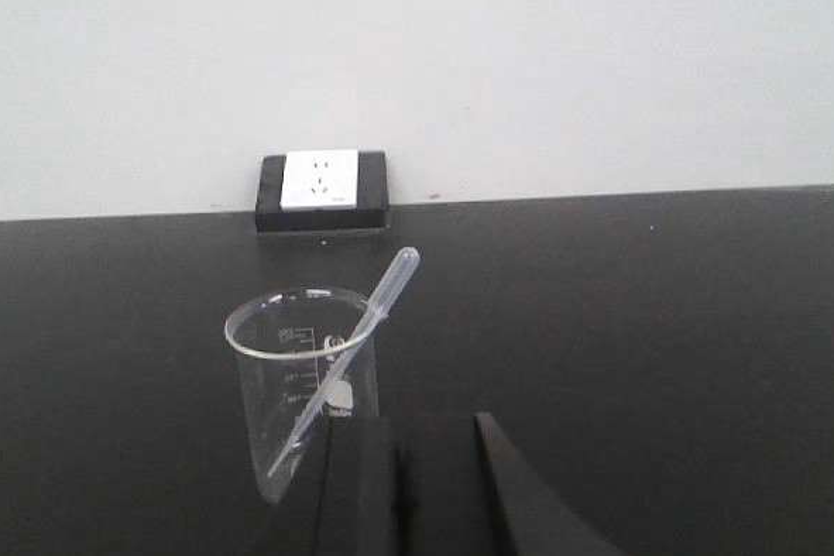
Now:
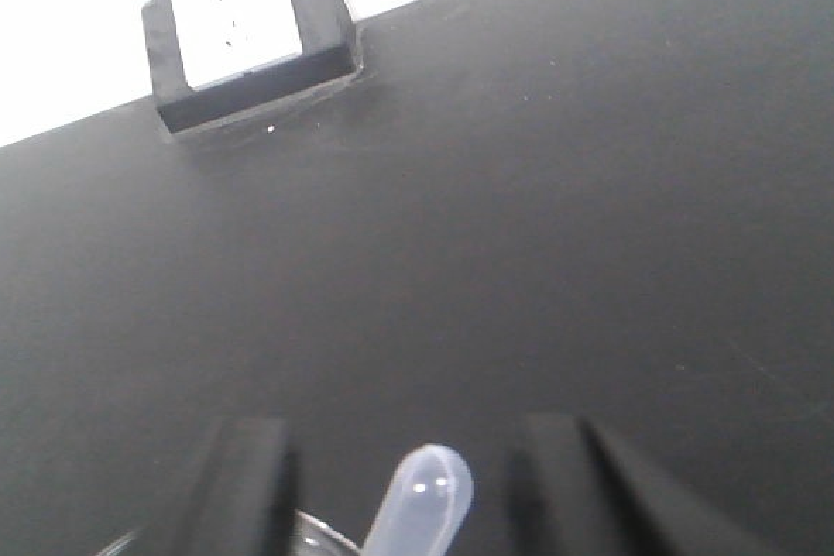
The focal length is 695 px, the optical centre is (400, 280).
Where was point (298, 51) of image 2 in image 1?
[353, 205]
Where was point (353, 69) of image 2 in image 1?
[383, 226]
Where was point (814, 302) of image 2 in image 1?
[583, 355]
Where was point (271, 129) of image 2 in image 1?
[324, 243]
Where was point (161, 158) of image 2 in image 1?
[248, 242]
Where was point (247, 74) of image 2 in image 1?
[318, 209]
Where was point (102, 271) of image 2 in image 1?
[202, 285]
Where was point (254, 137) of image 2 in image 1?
[312, 244]
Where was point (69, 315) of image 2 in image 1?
[179, 300]
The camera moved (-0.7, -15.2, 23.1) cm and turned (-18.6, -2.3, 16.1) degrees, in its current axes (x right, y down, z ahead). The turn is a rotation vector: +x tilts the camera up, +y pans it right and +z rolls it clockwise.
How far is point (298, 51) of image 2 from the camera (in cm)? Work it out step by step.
In image 1: (353, 205)
Lens distortion: small
With the camera's turn undone = (353, 205) rotated by (18.6, 2.3, -16.1) degrees = (324, -23)
Disparity in y = -23 - 51 = -74 px
Pixels from centre = -23 - 280 = -303 px
Depth = (focal length * move down - pixels from centre * move ahead) / disparity = (695 * (-15.2) - (-303) * 23.1) / (-74) = (-10564 - (-6999.3)) / (-74) = -3564.7 / (-74) = 48.2 cm
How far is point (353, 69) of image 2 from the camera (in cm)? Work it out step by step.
In image 1: (383, 226)
Lens distortion: small
With the camera's turn undone = (383, 226) rotated by (18.6, 2.3, -16.1) degrees = (362, -9)
Disparity in y = -9 - 69 = -78 px
Pixels from centre = -9 - 280 = -289 px
Depth = (focal length * move down - pixels from centre * move ahead) / disparity = (695 * (-15.2) - (-289) * 23.1) / (-78) = (-10564 - (-6675.9)) / (-78) = -3888.1 / (-78) = 49.8 cm
